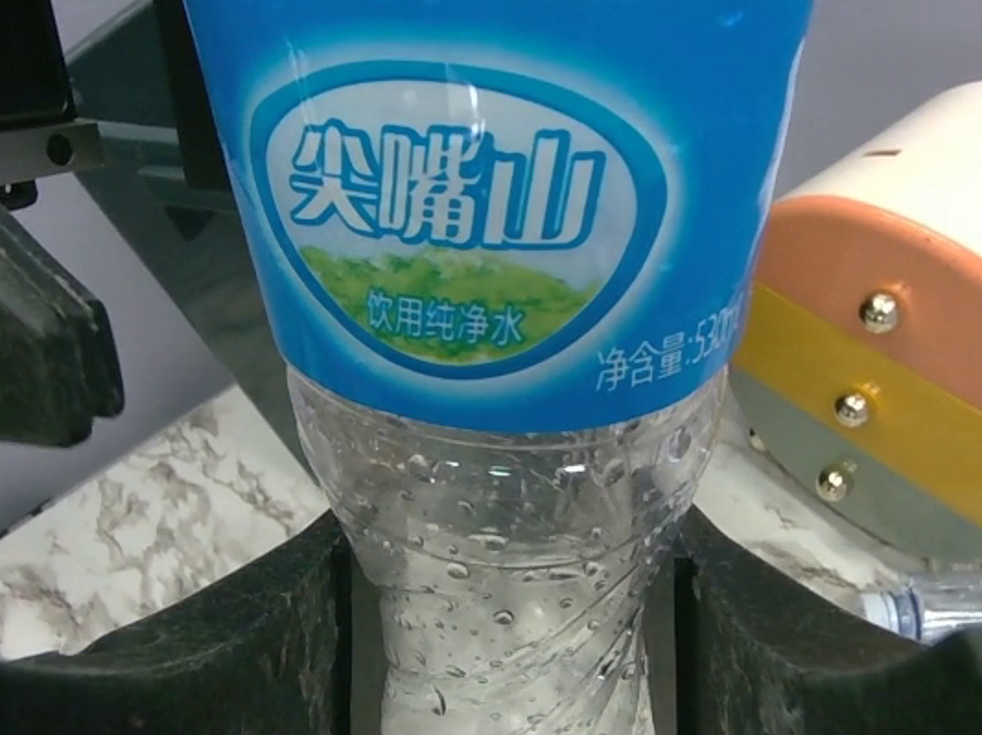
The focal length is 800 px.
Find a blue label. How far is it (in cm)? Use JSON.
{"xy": [502, 150], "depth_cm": 6.3}
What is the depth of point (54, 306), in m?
0.07
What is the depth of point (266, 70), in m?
0.06
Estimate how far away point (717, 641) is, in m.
0.08
